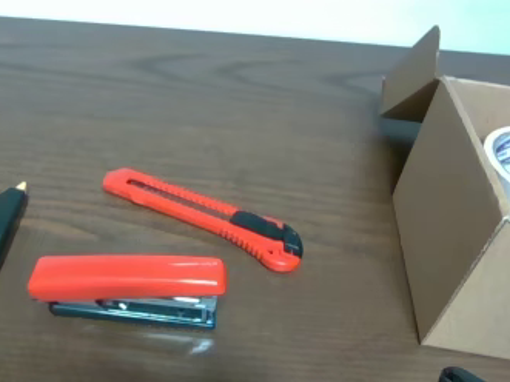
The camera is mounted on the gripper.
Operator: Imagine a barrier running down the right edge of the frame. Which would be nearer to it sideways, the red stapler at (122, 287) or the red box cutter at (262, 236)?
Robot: the red box cutter
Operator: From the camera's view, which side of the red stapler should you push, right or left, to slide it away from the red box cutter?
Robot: right
